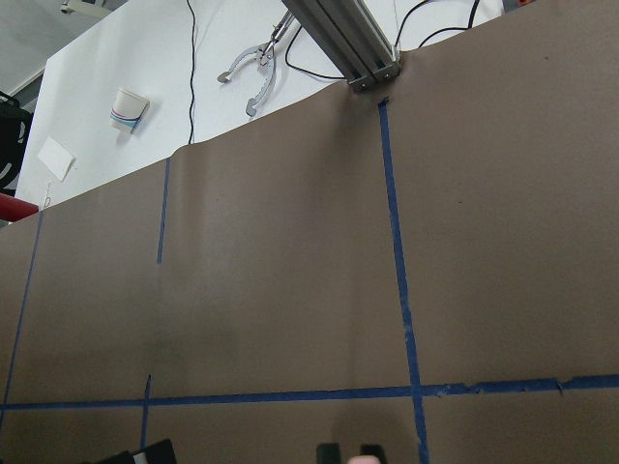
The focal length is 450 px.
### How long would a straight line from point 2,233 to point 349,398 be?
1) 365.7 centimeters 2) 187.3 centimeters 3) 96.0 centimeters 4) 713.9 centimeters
3)

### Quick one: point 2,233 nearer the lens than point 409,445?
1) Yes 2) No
2)

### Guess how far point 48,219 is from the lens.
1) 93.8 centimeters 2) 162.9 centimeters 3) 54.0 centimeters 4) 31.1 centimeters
1)

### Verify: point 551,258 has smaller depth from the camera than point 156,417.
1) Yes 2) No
1)

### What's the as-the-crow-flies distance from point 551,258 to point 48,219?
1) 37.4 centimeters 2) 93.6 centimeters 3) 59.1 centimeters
2)

